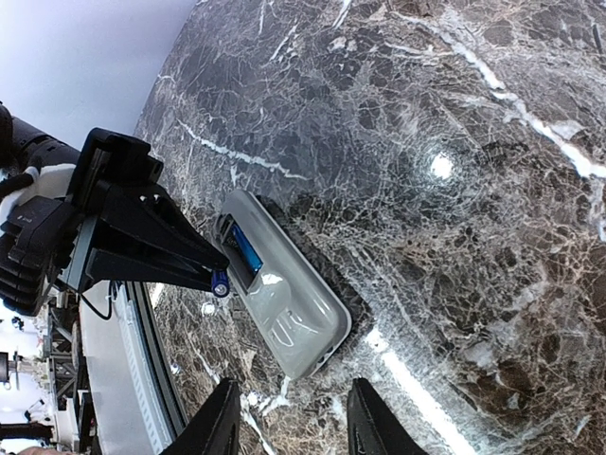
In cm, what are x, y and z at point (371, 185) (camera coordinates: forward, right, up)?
(16.1, 4.0, 2.2)

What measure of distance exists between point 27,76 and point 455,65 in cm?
73.6

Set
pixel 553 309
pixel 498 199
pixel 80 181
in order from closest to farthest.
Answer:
pixel 553 309, pixel 498 199, pixel 80 181

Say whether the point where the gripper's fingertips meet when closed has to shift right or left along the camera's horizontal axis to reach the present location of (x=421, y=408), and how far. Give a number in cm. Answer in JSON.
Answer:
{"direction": "right", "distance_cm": 5.6}

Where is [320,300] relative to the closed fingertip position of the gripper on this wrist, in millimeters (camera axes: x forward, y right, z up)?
(60, 12, 17)

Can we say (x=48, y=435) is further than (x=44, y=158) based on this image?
Yes

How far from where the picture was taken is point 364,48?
0.587 feet

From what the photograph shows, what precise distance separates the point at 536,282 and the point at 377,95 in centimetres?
12.6

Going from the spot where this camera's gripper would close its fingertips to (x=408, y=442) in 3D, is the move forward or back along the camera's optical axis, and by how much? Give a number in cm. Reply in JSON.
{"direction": "back", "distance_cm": 3.6}

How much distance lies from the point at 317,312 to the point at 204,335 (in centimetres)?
14.4

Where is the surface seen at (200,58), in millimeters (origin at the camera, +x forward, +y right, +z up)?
(394, -129, 234)

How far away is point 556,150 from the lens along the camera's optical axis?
3.78 inches

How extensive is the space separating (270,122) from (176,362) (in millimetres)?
240

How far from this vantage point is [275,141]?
228 mm

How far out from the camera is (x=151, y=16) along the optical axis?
50.5cm

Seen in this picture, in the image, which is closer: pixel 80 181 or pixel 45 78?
pixel 80 181

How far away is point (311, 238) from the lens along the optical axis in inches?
7.30

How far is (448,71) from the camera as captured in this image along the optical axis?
0.136 m

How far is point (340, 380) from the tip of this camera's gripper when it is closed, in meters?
0.070

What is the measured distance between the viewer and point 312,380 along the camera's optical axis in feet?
0.546

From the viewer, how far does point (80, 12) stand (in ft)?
1.431

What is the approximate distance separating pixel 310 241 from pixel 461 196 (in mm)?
90

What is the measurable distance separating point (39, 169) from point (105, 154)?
0.128 ft

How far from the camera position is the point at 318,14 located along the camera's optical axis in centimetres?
21.9

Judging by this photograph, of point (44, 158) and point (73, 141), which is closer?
point (44, 158)

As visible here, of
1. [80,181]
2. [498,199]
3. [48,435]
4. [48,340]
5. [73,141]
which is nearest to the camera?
[498,199]

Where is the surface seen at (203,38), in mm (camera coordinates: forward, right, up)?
(408, -133, 278)
